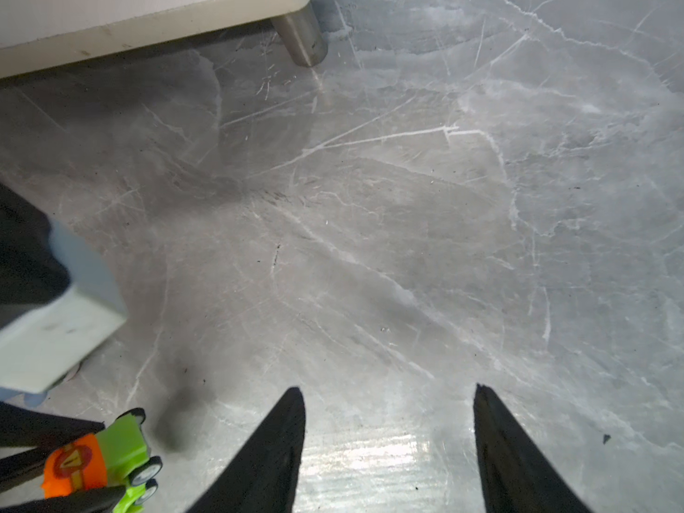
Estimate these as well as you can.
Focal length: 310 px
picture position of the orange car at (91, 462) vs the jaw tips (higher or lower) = lower
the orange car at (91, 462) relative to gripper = 124 mm left, 56 mm down, 16 mm forward
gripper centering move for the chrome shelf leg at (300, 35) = 49 mm left, 97 mm up
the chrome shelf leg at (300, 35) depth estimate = 184 mm
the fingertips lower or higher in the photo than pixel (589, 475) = higher
